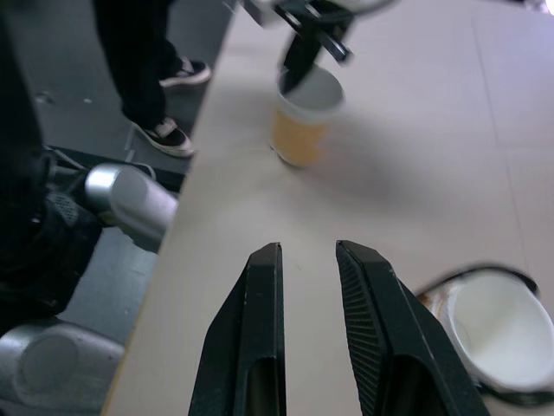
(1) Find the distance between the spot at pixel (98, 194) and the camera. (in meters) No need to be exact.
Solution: approximately 0.44 m
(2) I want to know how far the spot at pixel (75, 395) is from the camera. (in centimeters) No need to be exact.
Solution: approximately 39 cm
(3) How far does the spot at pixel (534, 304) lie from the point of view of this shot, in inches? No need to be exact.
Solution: approximately 9 in
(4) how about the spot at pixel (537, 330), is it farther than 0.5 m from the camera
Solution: no
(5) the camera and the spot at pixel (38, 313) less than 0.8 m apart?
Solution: yes
